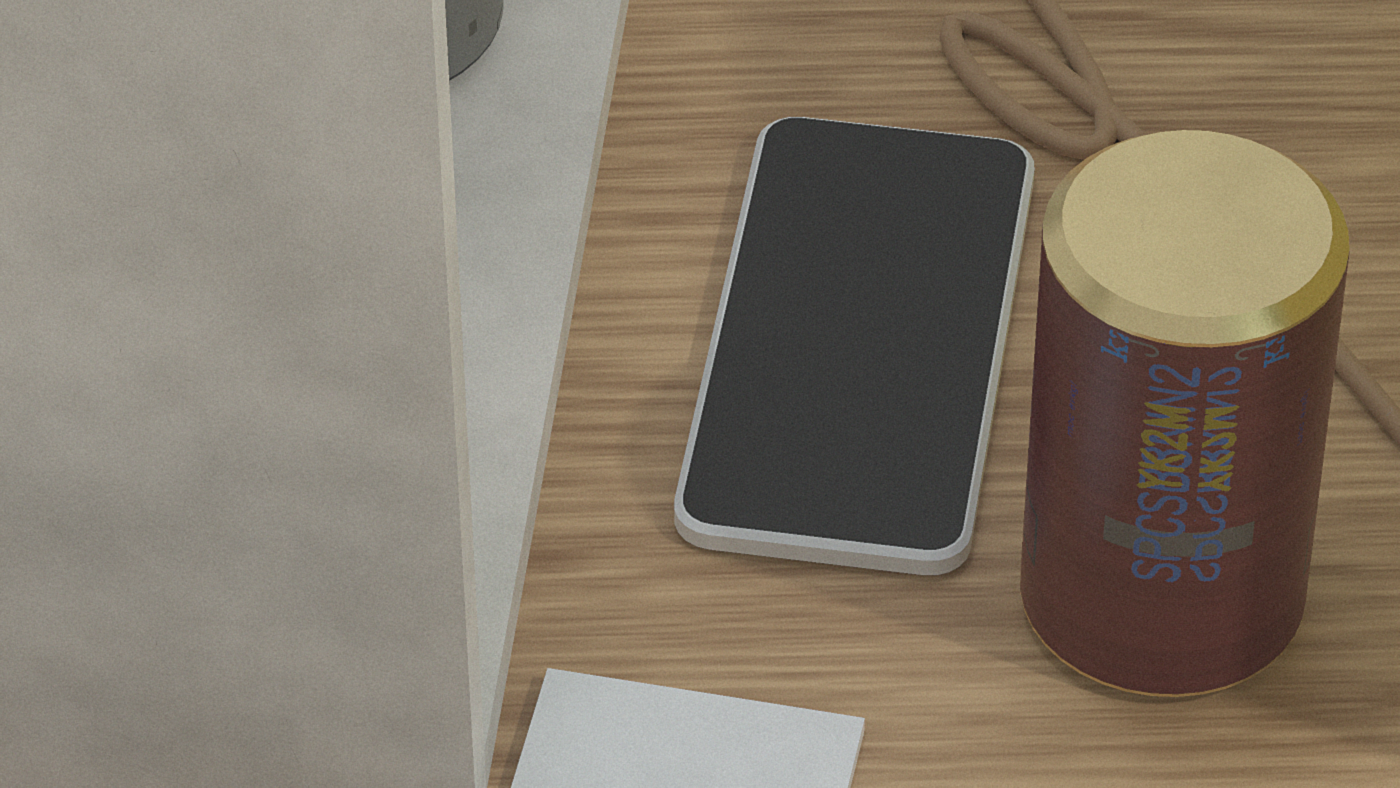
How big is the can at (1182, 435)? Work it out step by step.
True size ≈ 13.3 cm
Endpoints: (1166, 696), (1202, 131)
Apparent size = √((1202 − 1166)² + (696 − 131)²) = 566 px
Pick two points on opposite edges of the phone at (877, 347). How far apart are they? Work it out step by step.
True size ≈ 7.0 cm
Endpoints: (716, 320), (1001, 369)
Apparent size = √((1001 − 716)² + (369 − 320)²) = 289 px
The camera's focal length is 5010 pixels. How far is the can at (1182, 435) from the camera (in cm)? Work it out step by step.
Depth = focal length × true size / apparent size = 5010 × 13.3 / 566 = 117.7 cm
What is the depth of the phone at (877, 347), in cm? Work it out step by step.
Depth = focal length × true size / apparent size = 5010 × 7.0 / 289 = 121.3 cm
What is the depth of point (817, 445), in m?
1.187
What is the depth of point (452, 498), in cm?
103.1
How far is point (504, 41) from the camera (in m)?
1.279
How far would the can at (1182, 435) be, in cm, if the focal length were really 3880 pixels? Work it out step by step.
Depth = focal length × true size / apparent size = 3880 × 13.3 / 566 = 91.2 cm
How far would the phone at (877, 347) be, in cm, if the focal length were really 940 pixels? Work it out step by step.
Depth = focal length × true size / apparent size = 940 × 7.0 / 289 = 22.8 cm
